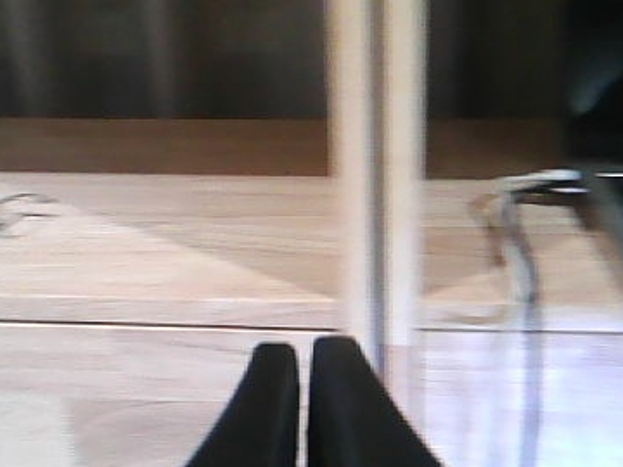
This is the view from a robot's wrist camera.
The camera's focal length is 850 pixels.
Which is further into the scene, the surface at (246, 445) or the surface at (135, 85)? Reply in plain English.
The surface at (135, 85) is the farther one.

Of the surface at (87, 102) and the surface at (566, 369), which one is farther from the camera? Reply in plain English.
the surface at (87, 102)

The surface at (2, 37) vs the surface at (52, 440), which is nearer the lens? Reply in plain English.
The surface at (52, 440).

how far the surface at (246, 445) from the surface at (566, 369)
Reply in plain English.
Best guess: 17.1 inches.

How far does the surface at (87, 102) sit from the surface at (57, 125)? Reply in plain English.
Roughly 2.9 inches.

